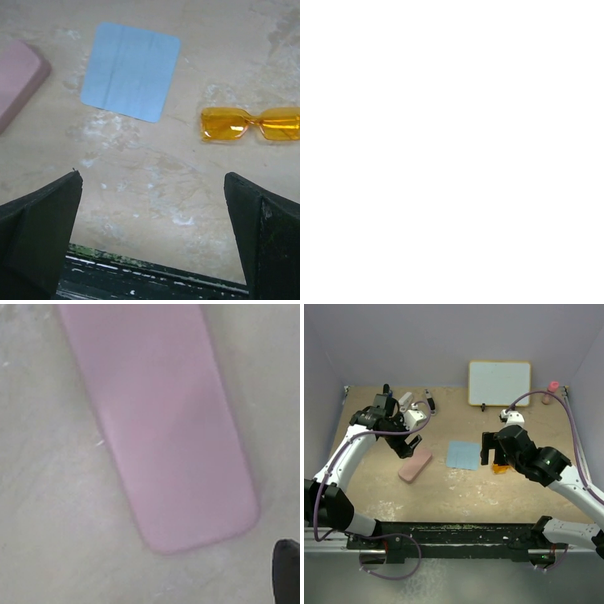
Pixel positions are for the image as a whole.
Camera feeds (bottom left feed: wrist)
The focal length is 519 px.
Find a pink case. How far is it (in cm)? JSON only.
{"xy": [156, 409], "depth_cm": 26.6}
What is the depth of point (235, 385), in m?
0.29
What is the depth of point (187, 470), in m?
0.28
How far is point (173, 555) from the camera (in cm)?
32.4
